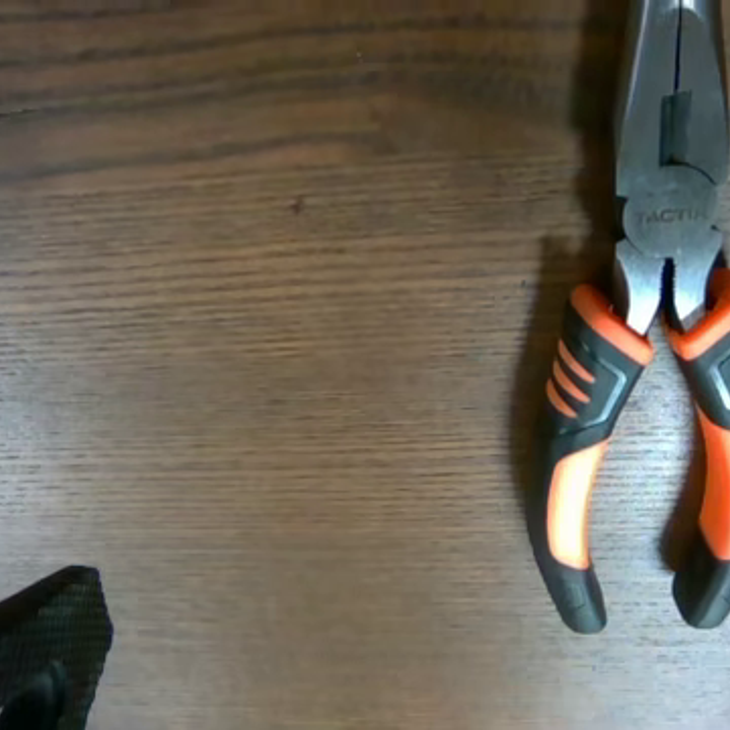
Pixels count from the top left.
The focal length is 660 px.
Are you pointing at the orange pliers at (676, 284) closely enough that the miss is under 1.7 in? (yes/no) no
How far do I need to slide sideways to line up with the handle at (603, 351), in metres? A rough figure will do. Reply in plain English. Centering the tool tip on the handle at (603, 351) calls for a sideways translation of 0.03 m to the right.
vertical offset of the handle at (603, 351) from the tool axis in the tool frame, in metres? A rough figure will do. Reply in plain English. In the end effector's frame, the vertical correction needed to align with the handle at (603, 351) is 0.02 m up.
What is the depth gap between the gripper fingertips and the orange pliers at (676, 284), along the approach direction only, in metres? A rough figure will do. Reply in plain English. The approach depth from the fingertips to the orange pliers at (676, 284) is about 0.04 m.
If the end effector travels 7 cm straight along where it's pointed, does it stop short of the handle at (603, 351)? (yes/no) no
